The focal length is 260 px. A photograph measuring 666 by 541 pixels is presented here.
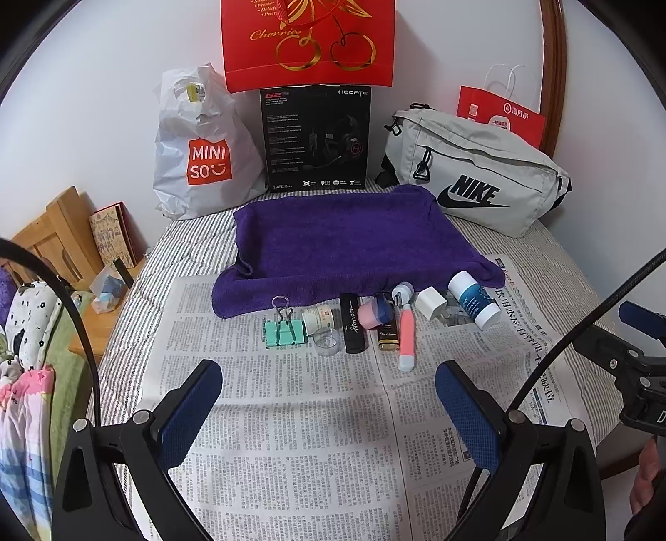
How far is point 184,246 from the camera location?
1.332 ft

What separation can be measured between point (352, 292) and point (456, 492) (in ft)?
0.826

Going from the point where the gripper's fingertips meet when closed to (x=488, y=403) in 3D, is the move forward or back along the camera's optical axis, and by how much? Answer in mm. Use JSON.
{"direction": "back", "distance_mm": 61}

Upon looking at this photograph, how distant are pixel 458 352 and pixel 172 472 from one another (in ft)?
1.079

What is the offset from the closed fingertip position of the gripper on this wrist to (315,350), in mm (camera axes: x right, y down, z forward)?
(-14, 31, 139)

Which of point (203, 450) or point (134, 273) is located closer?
point (203, 450)

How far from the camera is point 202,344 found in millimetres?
270

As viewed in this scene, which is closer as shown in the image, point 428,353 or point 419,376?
point 419,376

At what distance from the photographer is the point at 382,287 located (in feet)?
1.016

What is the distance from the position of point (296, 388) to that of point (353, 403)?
0.056m

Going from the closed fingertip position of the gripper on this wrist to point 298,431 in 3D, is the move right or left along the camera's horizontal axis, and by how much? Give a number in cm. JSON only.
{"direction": "left", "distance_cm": 2.7}

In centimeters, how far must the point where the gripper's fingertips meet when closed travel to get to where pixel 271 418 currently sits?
12.4

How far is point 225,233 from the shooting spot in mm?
426

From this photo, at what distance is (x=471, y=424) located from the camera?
2.75 inches

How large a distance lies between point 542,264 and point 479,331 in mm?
265

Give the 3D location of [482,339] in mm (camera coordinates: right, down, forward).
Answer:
(187, 62, 268)

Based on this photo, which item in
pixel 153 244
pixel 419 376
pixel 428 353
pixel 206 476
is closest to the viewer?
pixel 206 476

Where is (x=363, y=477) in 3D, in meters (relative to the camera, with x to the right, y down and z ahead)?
(0.029, 0.159, 0.172)

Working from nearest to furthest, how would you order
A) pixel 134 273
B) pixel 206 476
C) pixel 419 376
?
pixel 206 476
pixel 419 376
pixel 134 273

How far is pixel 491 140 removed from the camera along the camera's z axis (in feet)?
1.195

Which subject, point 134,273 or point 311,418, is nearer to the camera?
point 311,418

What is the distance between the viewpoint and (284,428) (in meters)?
0.201

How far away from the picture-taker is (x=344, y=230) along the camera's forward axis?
41.1cm

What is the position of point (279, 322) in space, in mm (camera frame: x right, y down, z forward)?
(-53, 36, 269)

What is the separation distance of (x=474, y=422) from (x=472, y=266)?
0.286m

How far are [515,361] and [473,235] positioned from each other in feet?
0.883

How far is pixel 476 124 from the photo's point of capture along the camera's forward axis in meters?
0.366
